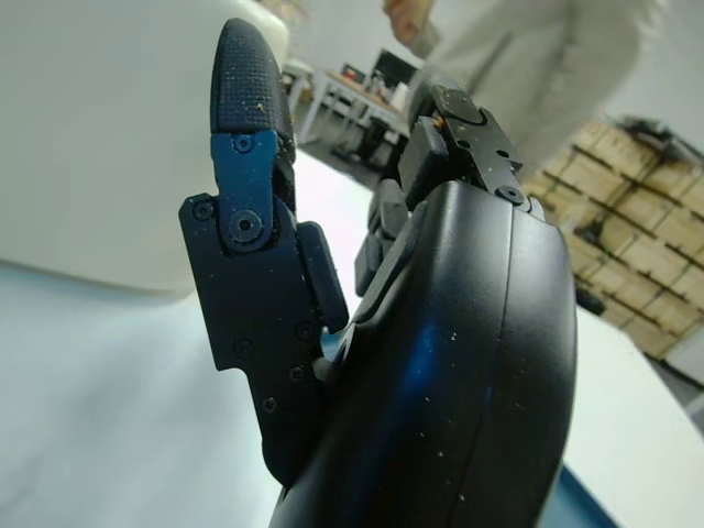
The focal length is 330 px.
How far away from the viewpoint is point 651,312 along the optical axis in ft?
11.507

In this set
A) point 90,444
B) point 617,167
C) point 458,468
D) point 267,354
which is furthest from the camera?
point 617,167

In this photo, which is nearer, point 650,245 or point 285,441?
point 285,441

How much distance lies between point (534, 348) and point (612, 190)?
440.2 centimetres

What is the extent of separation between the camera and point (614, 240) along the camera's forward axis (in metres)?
3.473

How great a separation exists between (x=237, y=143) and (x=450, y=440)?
71 millimetres

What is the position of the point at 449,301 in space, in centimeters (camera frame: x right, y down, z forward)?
(2.0, 0.8, 6.0)

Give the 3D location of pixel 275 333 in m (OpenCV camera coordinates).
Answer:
(-0.014, 0.016, 0.072)

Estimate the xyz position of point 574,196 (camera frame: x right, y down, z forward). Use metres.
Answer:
(2.548, -0.673, 3.571)

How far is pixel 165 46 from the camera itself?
0.492ft

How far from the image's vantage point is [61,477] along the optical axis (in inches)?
5.10

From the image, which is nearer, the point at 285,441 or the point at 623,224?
the point at 285,441

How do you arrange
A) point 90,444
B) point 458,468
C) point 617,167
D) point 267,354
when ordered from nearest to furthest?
point 458,468 < point 267,354 < point 90,444 < point 617,167

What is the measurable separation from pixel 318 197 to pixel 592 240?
4143 millimetres

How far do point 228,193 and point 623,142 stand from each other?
437.3cm

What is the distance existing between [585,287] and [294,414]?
15.097 feet

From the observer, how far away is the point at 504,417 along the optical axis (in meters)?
0.054

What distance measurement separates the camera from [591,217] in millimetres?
3561

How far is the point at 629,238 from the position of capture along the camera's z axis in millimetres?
3399

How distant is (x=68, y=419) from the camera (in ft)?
0.476

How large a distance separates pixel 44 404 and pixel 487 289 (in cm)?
19.1

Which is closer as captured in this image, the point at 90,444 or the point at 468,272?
the point at 468,272

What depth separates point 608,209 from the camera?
3.445 meters
